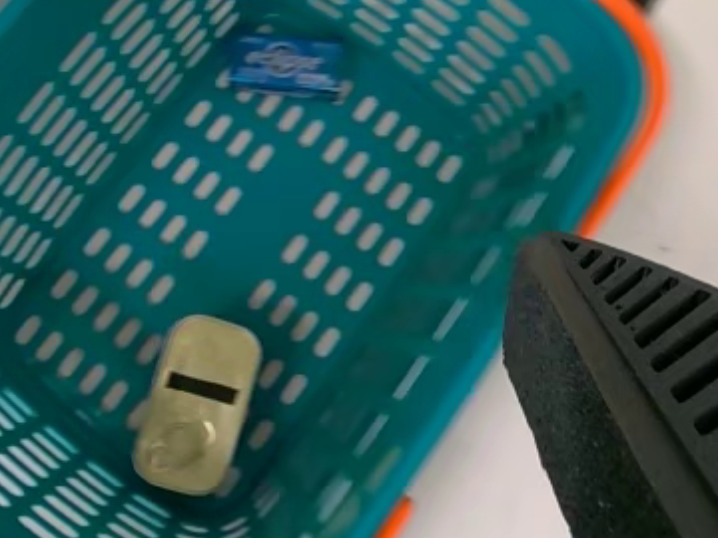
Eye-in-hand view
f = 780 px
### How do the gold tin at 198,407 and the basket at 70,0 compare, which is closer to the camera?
the basket

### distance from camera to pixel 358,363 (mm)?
488 millimeters

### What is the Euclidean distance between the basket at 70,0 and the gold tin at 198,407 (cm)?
24.0 centimeters

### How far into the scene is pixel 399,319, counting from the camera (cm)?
46.2 centimeters

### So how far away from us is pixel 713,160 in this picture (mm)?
423 millimeters

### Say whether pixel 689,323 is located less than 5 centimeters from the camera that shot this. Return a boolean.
false

